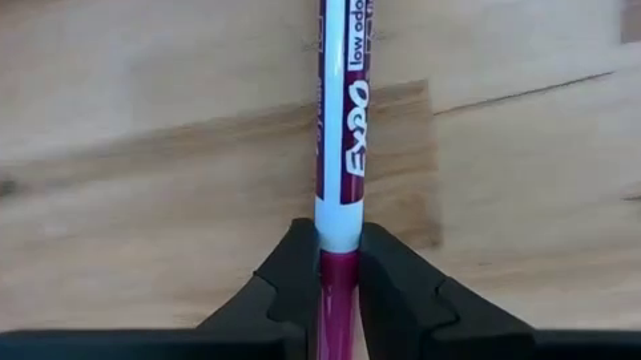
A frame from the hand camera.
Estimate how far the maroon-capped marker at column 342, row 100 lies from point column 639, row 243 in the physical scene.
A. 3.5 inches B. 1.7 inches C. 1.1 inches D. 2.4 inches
A
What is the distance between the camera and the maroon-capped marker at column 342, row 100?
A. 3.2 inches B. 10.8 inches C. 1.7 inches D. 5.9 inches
A
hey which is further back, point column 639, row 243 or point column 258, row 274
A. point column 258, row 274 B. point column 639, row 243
B
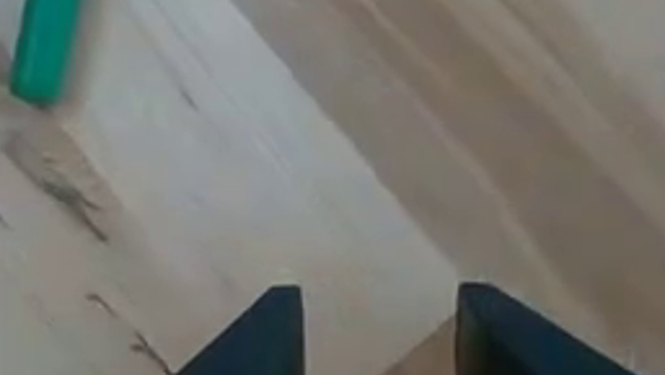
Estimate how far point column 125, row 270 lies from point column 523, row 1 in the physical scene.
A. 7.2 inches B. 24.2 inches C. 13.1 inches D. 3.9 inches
D
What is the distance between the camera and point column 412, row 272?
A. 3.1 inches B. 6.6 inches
B
